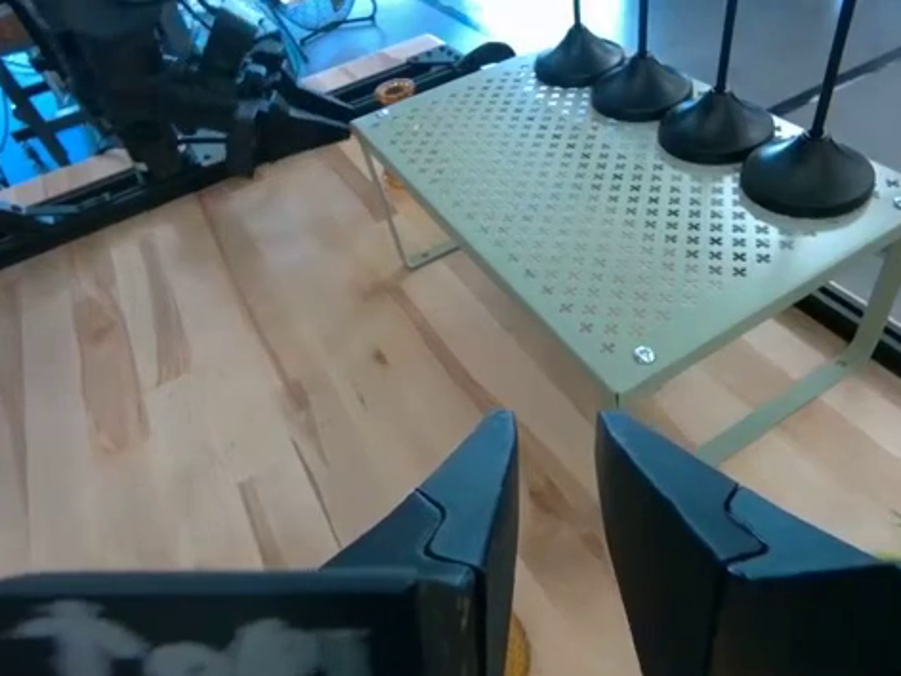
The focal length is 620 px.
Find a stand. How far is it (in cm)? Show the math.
Pixel: (586, 56)
Endpoints: (541, 79), (593, 34)
Size in pixels = √((593 − 541)² + (79 − 34)²) = 69 px
True size ≈ 4.9 cm
Distance = focal length × true size / size in pixels = 620 × 4.9 / 69 = 44.0 cm
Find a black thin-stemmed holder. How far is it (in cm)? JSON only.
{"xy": [808, 178], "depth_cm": 31.6}
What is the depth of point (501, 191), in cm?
37.1
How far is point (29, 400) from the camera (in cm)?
49.9
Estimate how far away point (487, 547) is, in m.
0.063
